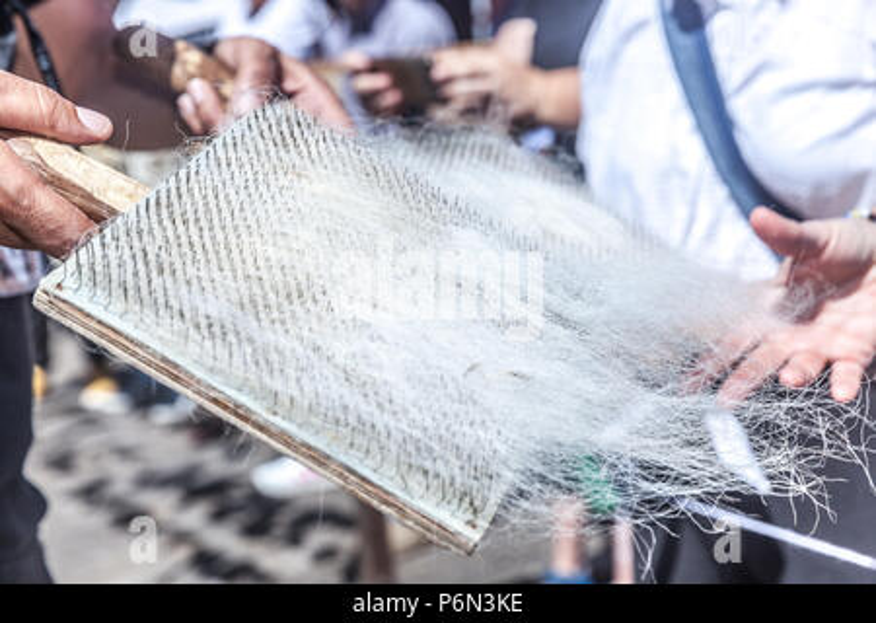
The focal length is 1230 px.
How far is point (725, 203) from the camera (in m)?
1.71
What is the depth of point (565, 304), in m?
1.50
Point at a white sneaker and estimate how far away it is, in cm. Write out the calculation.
Pixel: (287, 479)
Endpoints: (250, 476), (333, 485)
Span in the image = √((333 - 250)² + (485 - 476)²) = 83 px
Real span ≈ 20.0 cm
Depth = focal length × real span / span in the image = 1230 × 20.0 / 83 = 296.4 cm
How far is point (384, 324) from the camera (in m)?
1.37
